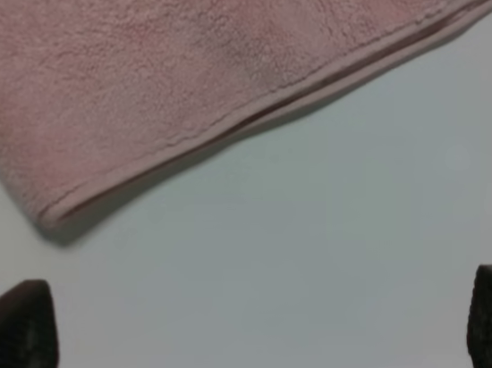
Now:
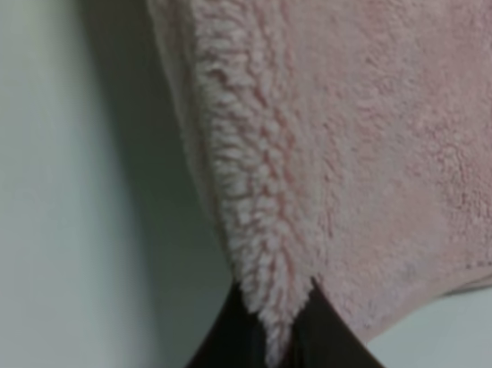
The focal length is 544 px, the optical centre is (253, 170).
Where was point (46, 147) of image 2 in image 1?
out of view
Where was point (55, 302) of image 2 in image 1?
out of view
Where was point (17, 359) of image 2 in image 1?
out of view
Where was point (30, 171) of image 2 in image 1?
out of view
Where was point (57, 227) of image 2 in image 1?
out of view
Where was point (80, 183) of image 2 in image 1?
out of view
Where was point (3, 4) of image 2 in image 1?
out of view
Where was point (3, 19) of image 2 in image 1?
out of view
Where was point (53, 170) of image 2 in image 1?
out of view
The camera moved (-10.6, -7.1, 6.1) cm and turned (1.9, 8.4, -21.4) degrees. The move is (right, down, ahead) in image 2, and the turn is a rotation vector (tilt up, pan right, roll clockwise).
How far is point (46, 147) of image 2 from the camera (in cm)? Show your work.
Same point in image 1: out of view, so can't triangulate
Estimated depth ≈ 15.5 cm
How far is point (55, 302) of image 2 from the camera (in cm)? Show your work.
Same point in image 1: out of view, so can't triangulate
Estimated depth ≈ 16.0 cm
